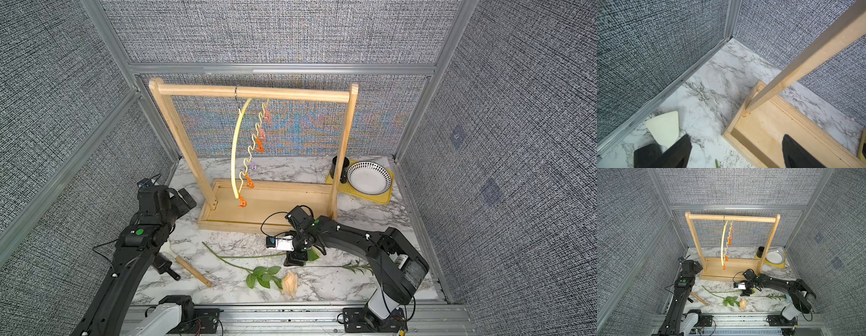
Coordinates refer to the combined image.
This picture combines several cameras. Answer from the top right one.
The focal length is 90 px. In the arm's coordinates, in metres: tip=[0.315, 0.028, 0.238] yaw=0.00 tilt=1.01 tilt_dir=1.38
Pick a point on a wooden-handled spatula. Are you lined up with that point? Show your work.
Wooden-handled spatula: pixel (664, 126)
Spot straight below the gripper: (713, 140)
Error right in the image ≈ -0.133 m
Error up in the image ≈ 0.031 m
Image right, in the arm's axes = (cos(yaw), sin(yaw)) = (cos(0.00), sin(0.00)) = (1.000, 0.000)
Image up, in the arm's axes = (-sin(yaw), cos(yaw)) = (0.000, 1.000)
Move = error right × image right + error up × image up = -0.133 × (1.000, 0.000) + 0.031 × (0.000, 1.000) = (-0.133, 0.031) m
New position = tip + move = (0.315, 0.028) + (-0.133, 0.031) = (0.182, 0.059) m
Length of the move = √((-0.133)² + 0.031²) = 0.137 m
Lined up (within 0.02 m)? 0.137 ≥ 0.02, so no
